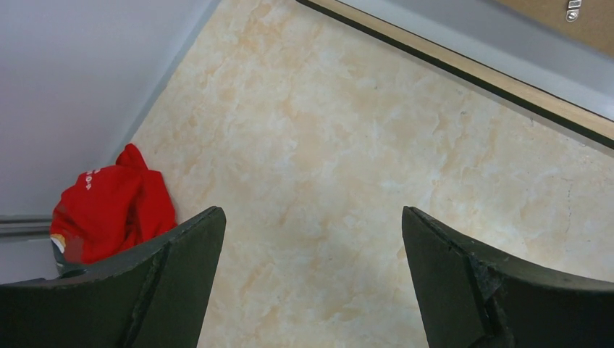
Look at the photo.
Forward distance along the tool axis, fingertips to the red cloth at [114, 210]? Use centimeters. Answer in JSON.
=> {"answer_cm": 17}
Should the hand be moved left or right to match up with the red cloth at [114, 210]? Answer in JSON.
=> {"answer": "left"}
